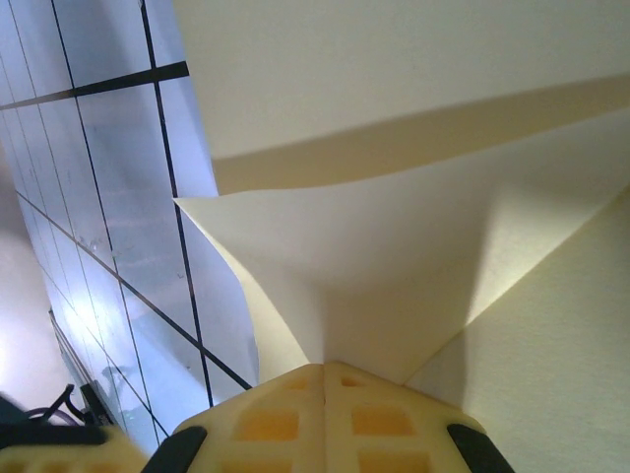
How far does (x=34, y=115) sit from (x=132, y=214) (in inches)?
6.99

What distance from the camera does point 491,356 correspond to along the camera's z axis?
0.061 m

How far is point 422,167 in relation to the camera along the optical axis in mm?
60

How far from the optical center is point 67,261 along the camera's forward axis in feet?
1.141

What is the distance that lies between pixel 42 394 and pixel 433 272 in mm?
792

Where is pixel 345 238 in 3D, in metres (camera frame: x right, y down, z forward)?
(0.006, 0.000, 0.078)

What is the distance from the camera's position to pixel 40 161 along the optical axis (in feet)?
1.020

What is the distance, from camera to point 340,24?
65 millimetres

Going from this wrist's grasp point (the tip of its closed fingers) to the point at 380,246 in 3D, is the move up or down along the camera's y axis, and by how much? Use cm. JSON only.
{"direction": "up", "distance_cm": 3.3}

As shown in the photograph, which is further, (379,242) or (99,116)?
(99,116)

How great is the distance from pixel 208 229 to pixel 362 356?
58 mm

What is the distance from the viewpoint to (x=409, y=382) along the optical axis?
7.6 centimetres

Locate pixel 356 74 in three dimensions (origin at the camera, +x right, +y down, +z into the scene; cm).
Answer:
(0.7, -2.8, 6.5)

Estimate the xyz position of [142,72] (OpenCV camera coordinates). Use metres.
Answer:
(-0.057, -0.055, 0.127)

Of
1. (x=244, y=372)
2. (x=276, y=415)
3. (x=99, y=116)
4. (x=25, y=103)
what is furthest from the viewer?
(x=25, y=103)

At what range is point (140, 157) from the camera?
0.148m

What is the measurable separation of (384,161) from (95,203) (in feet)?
0.663

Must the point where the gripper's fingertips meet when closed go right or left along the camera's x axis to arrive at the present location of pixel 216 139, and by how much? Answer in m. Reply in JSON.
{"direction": "left", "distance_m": 0.028}

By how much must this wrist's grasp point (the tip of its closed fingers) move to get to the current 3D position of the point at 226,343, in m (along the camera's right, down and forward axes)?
(-0.033, 0.001, 0.042)

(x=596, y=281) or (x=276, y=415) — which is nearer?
(x=596, y=281)

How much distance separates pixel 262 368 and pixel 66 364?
0.663 meters

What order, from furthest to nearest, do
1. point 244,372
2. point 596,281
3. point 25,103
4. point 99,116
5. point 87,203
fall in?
point 25,103
point 87,203
point 99,116
point 244,372
point 596,281

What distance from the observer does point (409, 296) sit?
7.0cm

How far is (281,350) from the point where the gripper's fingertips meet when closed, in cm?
1.8

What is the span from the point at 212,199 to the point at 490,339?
81 millimetres

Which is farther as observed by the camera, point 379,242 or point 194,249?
point 194,249

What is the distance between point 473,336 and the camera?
62mm
